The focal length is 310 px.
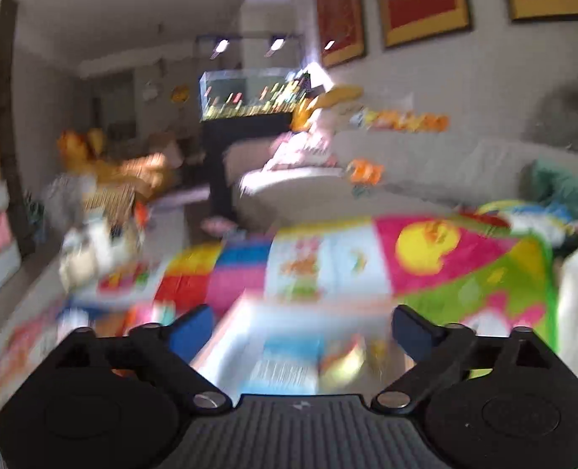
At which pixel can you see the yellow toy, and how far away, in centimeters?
[350,360], 30.6 centimeters

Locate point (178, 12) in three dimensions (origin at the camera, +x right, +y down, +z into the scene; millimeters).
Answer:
(-1517, -2959, 3206)

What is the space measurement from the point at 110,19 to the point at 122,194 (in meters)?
3.78

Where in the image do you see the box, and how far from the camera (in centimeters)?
[297, 320], 35.7 centimeters

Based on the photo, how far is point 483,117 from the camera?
3.569 ft

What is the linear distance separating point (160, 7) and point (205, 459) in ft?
14.64

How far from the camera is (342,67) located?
206.6 cm

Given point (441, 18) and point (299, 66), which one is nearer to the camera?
point (441, 18)

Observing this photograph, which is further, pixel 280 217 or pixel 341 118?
pixel 341 118

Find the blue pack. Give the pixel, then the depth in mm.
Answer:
[289, 364], 288 mm

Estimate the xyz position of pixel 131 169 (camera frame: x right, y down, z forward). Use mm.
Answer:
(-1227, -498, 2170)

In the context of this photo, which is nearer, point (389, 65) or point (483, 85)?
point (483, 85)

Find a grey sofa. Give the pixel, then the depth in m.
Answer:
(444, 169), 1.123 m

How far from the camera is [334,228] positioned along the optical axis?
0.61 m

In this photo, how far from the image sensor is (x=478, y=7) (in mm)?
892

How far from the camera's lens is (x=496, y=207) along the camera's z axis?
1.767 feet

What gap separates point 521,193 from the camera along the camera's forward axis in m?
0.78

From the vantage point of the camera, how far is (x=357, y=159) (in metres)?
1.73

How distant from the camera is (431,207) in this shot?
1100mm

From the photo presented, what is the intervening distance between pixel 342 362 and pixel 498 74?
4.265 ft

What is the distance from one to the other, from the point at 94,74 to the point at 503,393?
5734 mm
